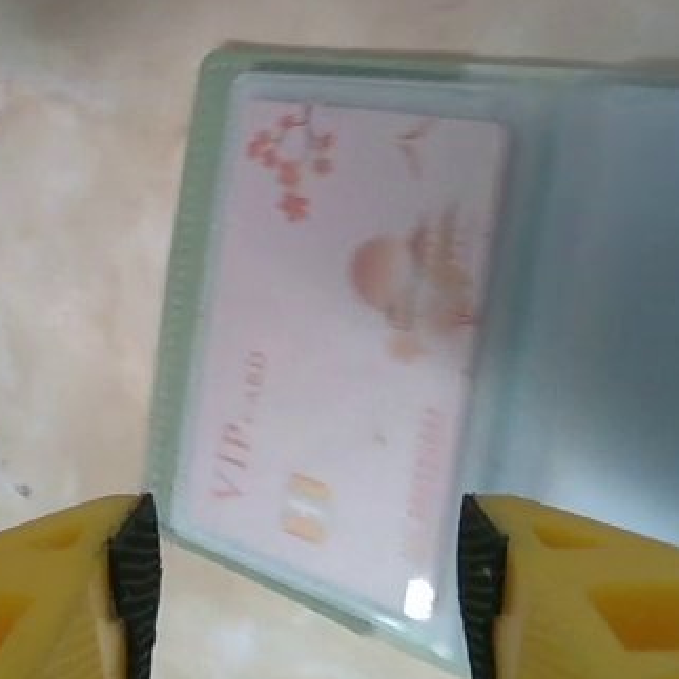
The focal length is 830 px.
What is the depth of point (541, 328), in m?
0.136
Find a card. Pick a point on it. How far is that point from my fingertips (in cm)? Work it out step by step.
Where the fingertips would meet: pixel (310, 535), depth ≈ 9.3 cm
Card: pixel (358, 213), depth ≈ 15.7 cm
Ahead = object depth - fingertip depth = 15.7 - 9.3 = 6.4 cm
Right of the fingertips ≈ 0.9 cm
Down from the fingertips ≈ -3.7 cm
Straight-line distance = √(ahead² + right² + down²) = √(6.4² + 0.9² + (-3.7)²) = 7.4 cm
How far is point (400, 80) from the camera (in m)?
0.154
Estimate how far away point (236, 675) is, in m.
0.170
